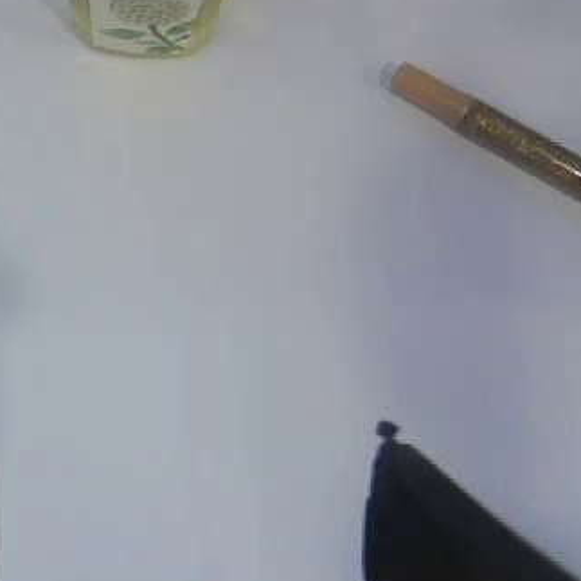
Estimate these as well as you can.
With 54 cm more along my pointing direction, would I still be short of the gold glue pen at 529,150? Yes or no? no
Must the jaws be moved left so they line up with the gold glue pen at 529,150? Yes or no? no
